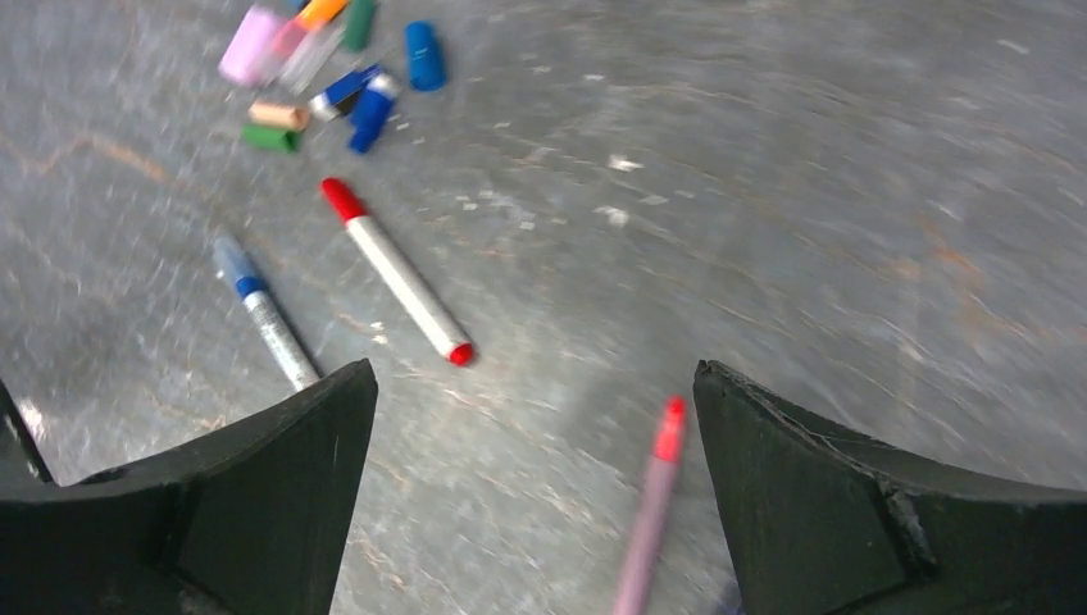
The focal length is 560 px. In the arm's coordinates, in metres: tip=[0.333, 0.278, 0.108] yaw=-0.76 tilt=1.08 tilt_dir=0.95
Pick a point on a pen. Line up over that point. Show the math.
Pen: pixel (232, 262)
Where the gripper would land: (594, 385)
Offset right in the picture ≈ -0.195 m
Offset up in the picture ≈ 0.067 m
Picture right, in the arm's axes = (cos(yaw), sin(yaw)) = (cos(-0.76), sin(-0.76)) = (0.725, -0.689)
Picture up, in the arm's axes = (-sin(yaw), cos(yaw)) = (0.689, 0.725)
Move = offset right · picture right + offset up · picture up = -0.195 · (0.725, -0.689) + 0.067 · (0.689, 0.725) = (-0.095, 0.183) m
Goal = tip + move = (0.333, 0.278) + (-0.095, 0.183) = (0.238, 0.461) m
Distance to move = √((-0.095)² + 0.183²) = 0.206 m
Already lined up (within 0.02 m)? 0.206 ≥ 0.02, so no
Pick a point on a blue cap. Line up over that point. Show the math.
Blue cap: pixel (421, 41)
Where the gripper would land: (594, 385)
Offset right in the picture ≈ -0.081 m
Offset up in the picture ≈ 0.170 m
Picture right, in the arm's axes = (cos(yaw), sin(yaw)) = (cos(-0.76), sin(-0.76)) = (0.725, -0.689)
Picture up, in the arm's axes = (-sin(yaw), cos(yaw)) = (0.689, 0.725)
Move = offset right · picture right + offset up · picture up = -0.081 · (0.725, -0.689) + 0.170 · (0.689, 0.725) = (0.058, 0.179) m
Goal = tip + move = (0.333, 0.278) + (0.058, 0.179) = (0.391, 0.457) m
Distance to move = √(0.058² + 0.179²) = 0.188 m
Already lined up (within 0.02 m)? 0.188 ≥ 0.02, so no
